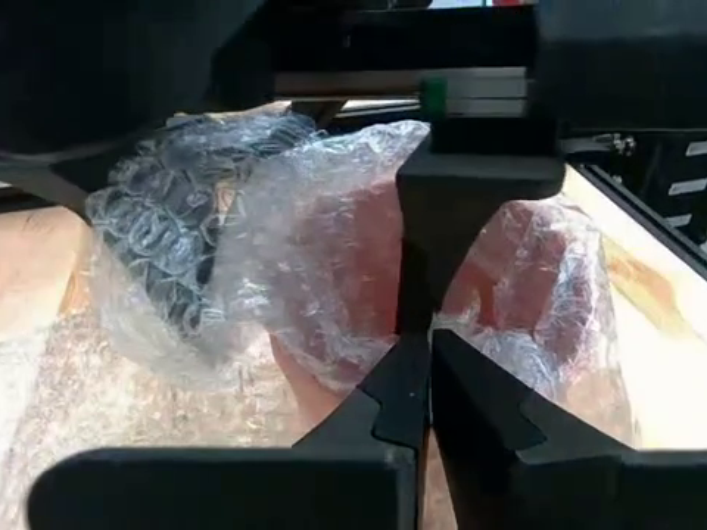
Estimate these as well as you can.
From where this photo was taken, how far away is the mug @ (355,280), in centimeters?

13.2

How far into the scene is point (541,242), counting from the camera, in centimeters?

14.2

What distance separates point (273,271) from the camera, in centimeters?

13.0

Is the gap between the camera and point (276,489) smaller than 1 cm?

No

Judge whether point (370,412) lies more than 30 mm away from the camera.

Yes

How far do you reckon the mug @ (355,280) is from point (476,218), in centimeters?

4.3

